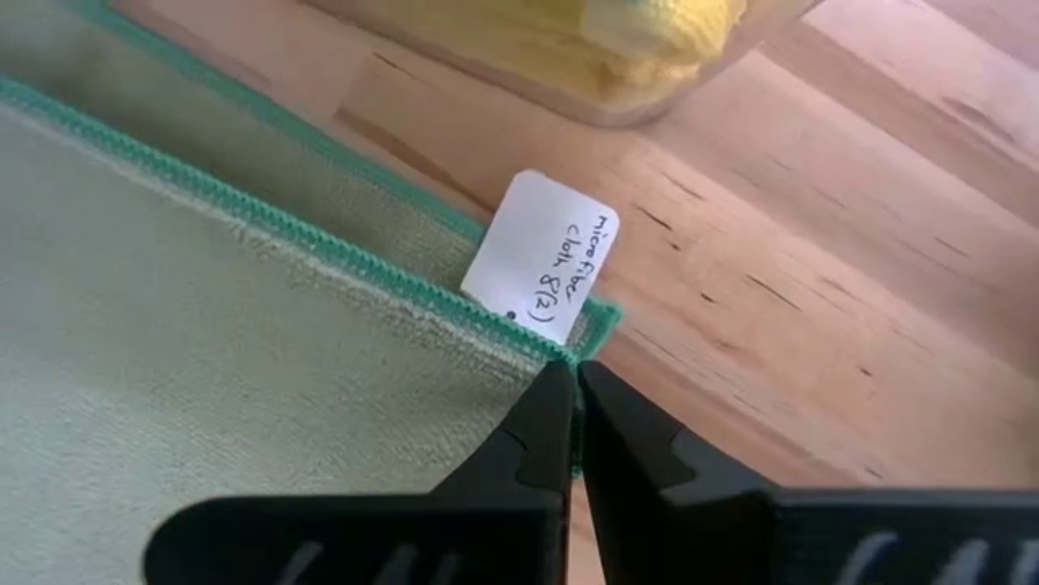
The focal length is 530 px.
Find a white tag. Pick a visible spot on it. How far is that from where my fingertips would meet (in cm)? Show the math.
Where the fingertips would meet: pixel (581, 383), depth ≈ 10.9 cm
White tag: pixel (541, 259), depth ≈ 16.6 cm
Ahead = object depth - fingertip depth = 16.6 - 10.9 = 5.7 cm
Right of the fingertips ≈ -0.7 cm
Down from the fingertips ≈ -2.9 cm
Distance = √(ahead² + right² + down²) = √(5.7² + (-0.7)² + (-2.9)²) = 6.4 cm
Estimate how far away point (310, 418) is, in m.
0.161
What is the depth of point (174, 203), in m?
0.159
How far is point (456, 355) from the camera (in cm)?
16.2
